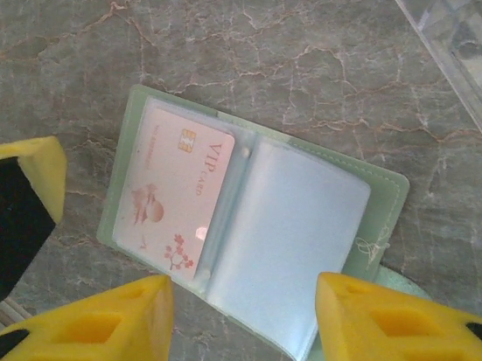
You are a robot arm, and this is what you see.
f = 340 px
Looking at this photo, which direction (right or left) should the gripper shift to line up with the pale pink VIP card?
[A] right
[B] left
[B] left
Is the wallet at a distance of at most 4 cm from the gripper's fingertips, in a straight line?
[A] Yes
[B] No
[B] No
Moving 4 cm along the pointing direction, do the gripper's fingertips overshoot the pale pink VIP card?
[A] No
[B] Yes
[A] No
